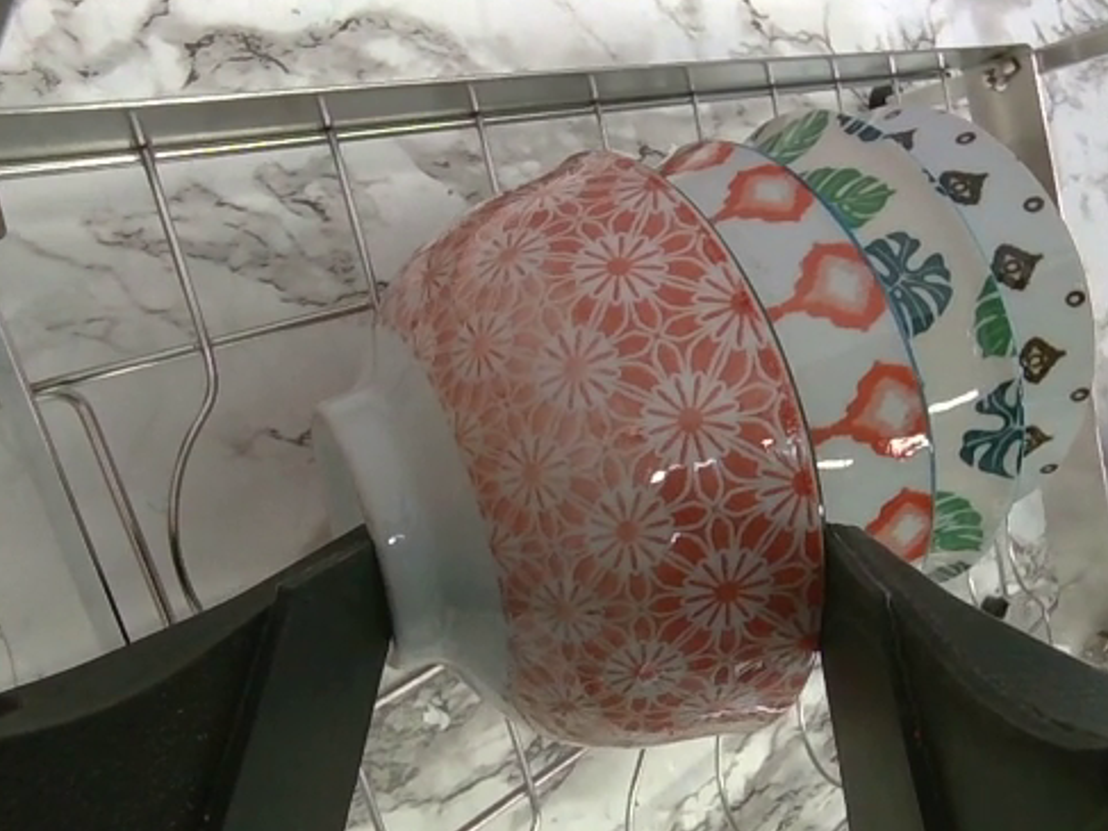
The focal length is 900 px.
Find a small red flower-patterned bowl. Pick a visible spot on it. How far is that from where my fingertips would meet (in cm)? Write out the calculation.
Where the fingertips would meet: pixel (604, 544), depth ≈ 14.9 cm
Small red flower-patterned bowl: pixel (572, 449), depth ≈ 12.5 cm
Forward = object depth - fingertip depth = 12.5 - 14.9 = -2.4 cm
Right of the fingertips ≈ -0.3 cm
Down from the fingertips ≈ -1.6 cm
Straight-line distance = sqrt(forward^2 + right^2 + down^2) = sqrt((-2.4)^2 + (-0.3)^2 + (-1.6)^2) = 2.9 cm
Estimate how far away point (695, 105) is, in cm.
32.9
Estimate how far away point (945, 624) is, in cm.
9.7
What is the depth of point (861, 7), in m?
0.406
